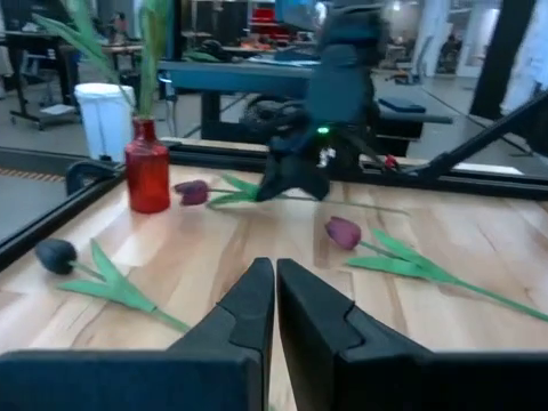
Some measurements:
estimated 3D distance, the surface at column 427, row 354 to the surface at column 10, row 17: 5021 mm.
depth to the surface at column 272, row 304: 77 mm.
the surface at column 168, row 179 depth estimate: 510 mm.
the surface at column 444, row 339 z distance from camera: 330 mm.
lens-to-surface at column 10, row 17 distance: 3676 mm.
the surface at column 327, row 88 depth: 387 mm.
